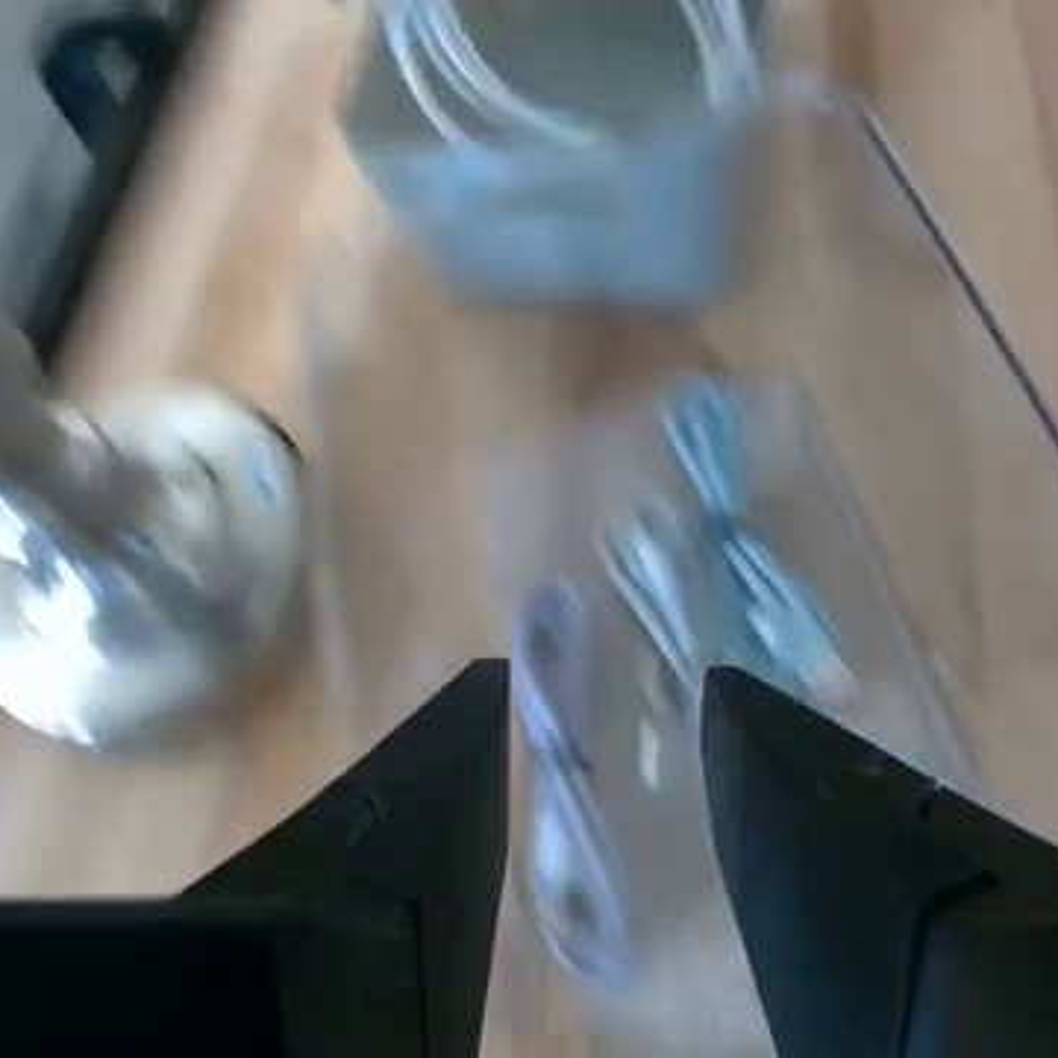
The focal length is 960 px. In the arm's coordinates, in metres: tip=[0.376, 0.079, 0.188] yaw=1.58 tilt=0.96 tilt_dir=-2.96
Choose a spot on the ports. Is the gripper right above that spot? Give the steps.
Ports: at (730, 542)
Where the gripper would land: (723, 971)
Offset right in the image ≈ 0.018 m
Offset up in the image ≈ 0.117 m
Image right, in the arm's axes = (cos(yaw), sin(yaw)) = (cos(1.58), sin(1.58)) = (-0.009, 1.000)
Image up, in the arm's axes = (-sin(yaw), cos(yaw)) = (-1.000, -0.009)
Move = offset right × image right + offset up × image up = 0.018 × (-0.009, 1.000) + 0.117 × (-1.000, -0.009) = (-0.117, 0.017) m
New position = tip + move = (0.376, 0.079) + (-0.117, 0.017) = (0.259, 0.096) m
Length of the move = √((-0.117)² + 0.017²) = 0.118 m
Lined up (within 0.02 m)? 0.118 ≥ 0.02, so no
